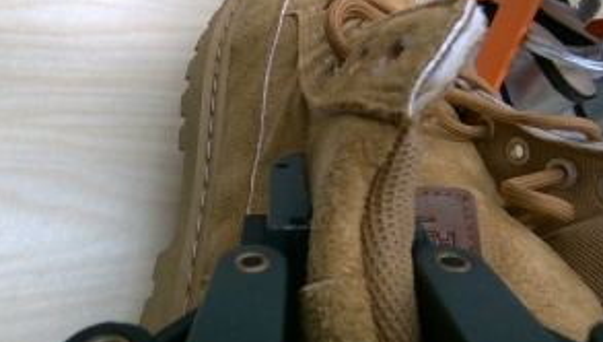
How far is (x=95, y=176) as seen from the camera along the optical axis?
8.32 inches

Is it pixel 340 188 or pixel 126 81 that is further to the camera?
pixel 126 81

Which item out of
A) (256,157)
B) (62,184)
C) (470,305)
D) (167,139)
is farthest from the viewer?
(167,139)

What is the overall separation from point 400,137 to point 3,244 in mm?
178

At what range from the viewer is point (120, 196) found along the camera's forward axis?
213 mm

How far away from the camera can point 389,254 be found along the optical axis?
7.4 cm

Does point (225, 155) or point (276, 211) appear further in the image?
point (225, 155)

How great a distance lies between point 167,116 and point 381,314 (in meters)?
0.201

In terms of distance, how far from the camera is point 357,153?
0.082 metres

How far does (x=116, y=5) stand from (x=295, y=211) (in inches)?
9.00

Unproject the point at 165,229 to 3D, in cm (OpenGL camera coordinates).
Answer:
(-6.7, -2.9, -21.8)

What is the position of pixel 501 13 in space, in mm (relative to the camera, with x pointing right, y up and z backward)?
(165, 131, -371)

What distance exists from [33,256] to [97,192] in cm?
3.9

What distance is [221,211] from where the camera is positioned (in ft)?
0.433

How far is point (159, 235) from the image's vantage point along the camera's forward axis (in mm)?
215

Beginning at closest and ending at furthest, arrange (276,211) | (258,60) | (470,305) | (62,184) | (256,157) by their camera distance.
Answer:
1. (470,305)
2. (276,211)
3. (256,157)
4. (258,60)
5. (62,184)

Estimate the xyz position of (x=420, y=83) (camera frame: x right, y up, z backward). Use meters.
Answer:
(0.021, 0.016, -0.080)

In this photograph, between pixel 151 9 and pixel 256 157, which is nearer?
pixel 256 157

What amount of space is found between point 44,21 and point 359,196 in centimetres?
22.7

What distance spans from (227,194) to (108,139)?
4.65 inches

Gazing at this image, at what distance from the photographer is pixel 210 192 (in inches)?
5.50

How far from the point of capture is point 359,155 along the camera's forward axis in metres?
0.082

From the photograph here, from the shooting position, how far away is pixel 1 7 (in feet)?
0.726
